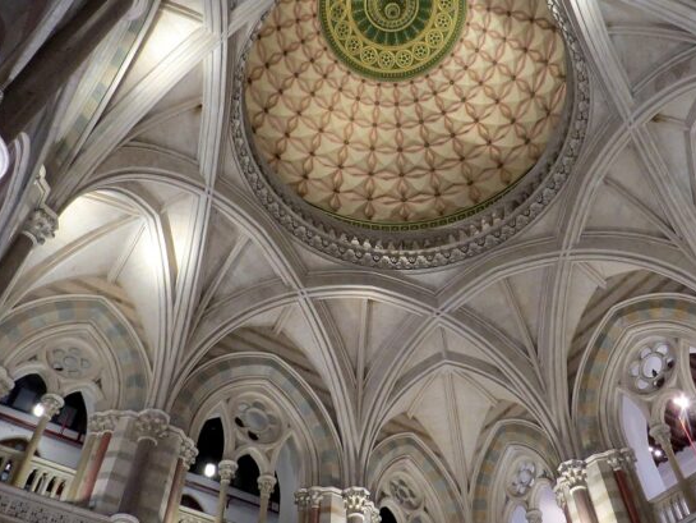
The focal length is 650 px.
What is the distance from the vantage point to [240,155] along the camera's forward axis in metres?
12.9

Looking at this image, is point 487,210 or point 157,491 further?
point 487,210

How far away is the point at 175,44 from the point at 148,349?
5.58m

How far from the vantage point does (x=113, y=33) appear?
927 centimetres

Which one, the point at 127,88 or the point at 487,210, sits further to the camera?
the point at 487,210

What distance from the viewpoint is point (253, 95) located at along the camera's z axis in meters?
14.4

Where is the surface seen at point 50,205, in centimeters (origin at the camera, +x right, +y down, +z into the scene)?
(-390, -74, 869)

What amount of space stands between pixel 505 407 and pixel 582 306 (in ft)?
9.90

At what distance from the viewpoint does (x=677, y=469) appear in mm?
10842

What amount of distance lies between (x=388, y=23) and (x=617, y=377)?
933cm

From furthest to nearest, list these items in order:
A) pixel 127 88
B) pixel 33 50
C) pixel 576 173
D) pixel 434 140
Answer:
1. pixel 434 140
2. pixel 576 173
3. pixel 127 88
4. pixel 33 50

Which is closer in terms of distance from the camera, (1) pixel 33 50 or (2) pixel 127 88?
(1) pixel 33 50

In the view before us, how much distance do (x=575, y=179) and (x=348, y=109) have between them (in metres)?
5.63

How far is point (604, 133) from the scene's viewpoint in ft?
39.2

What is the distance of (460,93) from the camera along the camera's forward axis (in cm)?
1513

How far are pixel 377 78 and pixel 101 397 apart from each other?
9.17 metres

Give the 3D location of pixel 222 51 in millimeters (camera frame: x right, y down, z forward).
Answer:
(-2125, -3566, 11135)

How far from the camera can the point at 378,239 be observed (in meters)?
14.7

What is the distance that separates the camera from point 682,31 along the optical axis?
388 inches

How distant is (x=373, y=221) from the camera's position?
605 inches

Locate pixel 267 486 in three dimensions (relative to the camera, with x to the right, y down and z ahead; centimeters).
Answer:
(-156, 436, 1266)

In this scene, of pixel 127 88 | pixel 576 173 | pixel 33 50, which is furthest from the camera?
pixel 576 173

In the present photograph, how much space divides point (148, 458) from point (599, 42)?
33.8 ft
